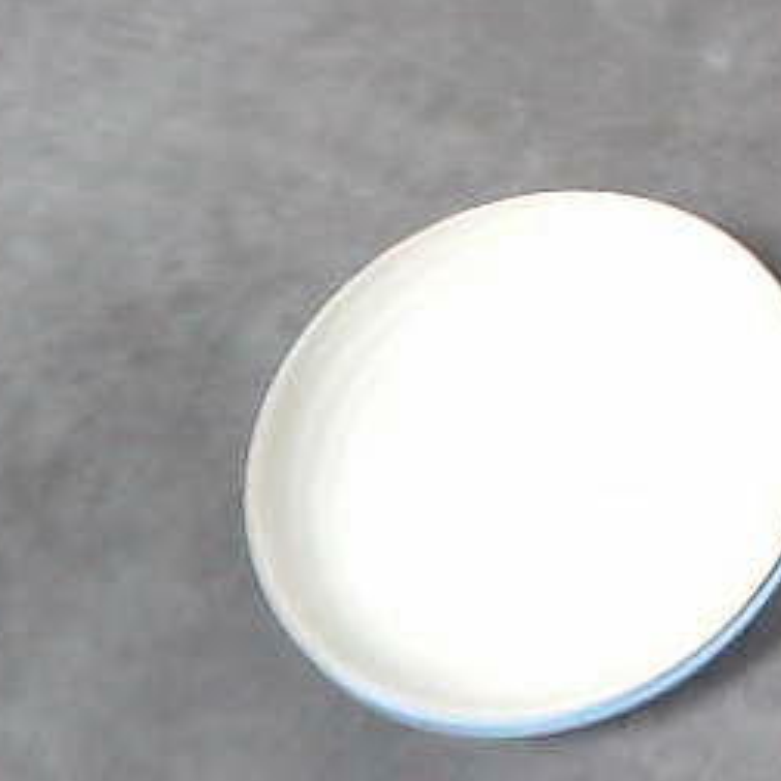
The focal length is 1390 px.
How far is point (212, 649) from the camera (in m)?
0.511
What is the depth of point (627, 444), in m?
0.482
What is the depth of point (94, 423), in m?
0.576
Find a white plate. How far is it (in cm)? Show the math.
Position in the image: (537, 457)
Edge pixels: (326, 674), (749, 251)
Apparent size = sqrt((749 - 326)^2 + (674 - 251)^2) = 598 px
Actual size ≈ 20.0 cm
Distance = focal length * actual size / apparent size = 1390 * 20.0 / 598 = 46.5 cm
